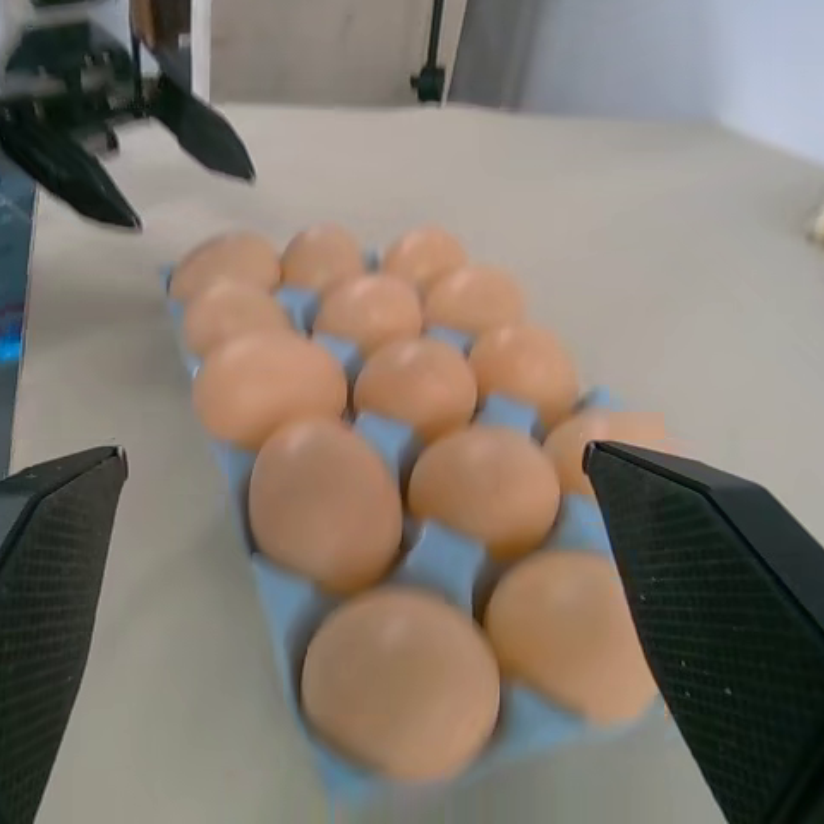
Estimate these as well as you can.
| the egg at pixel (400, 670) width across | 4 centimetres |
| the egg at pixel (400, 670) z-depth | 14 centimetres |
